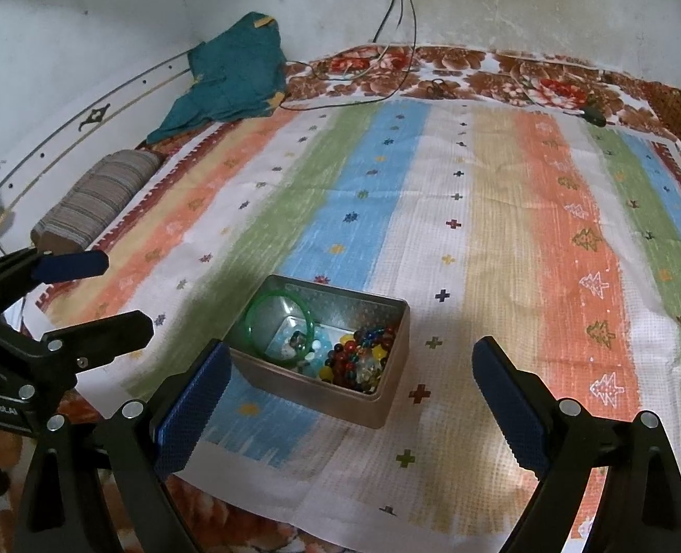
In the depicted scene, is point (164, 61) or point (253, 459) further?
point (164, 61)

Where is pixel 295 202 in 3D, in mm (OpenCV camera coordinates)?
(-72, -116, 493)

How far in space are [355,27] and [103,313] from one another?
3.618ft

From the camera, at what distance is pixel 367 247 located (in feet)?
1.313

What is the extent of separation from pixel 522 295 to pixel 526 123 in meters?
0.476

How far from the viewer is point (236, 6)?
0.875 meters

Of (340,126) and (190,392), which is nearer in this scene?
(190,392)

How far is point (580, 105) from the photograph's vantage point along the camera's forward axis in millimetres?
567

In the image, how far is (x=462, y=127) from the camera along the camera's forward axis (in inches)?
22.53

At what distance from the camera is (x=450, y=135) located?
0.552 m

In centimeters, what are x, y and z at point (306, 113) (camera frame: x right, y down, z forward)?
(-9.4, -42.1, 74.7)

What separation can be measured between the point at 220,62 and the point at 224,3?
12.41 inches

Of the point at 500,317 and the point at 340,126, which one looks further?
the point at 340,126

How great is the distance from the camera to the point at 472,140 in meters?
0.531

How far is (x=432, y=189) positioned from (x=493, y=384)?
0.399 meters

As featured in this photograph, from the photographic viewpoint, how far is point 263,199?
0.511 m

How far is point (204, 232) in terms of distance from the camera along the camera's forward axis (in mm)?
484

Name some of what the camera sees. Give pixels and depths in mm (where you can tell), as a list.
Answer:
- rectangular metal tin [385, 401]: 229 mm
- green bangle [254, 314]
